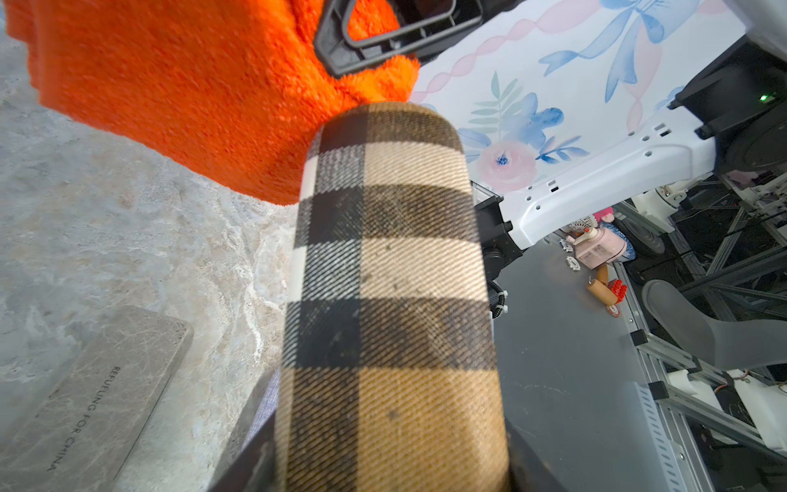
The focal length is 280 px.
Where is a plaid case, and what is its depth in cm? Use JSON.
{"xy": [394, 376], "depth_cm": 6.3}
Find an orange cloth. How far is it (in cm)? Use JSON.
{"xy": [206, 79], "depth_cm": 10.4}
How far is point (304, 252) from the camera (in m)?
0.08
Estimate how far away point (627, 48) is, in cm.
46.8
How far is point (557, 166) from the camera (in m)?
0.64
